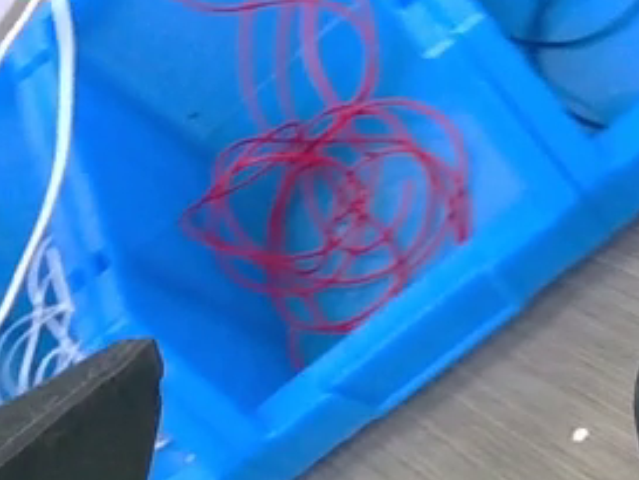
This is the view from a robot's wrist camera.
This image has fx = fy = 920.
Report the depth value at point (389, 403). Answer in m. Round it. Point (389, 403) sits about 0.34 m away.
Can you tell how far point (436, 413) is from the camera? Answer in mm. Depth: 354 mm.
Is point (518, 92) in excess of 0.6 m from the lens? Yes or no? No
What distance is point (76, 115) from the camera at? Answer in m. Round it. It's about 0.39 m away.
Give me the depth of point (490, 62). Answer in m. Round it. Roughly 0.28 m.
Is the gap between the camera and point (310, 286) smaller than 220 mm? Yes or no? No
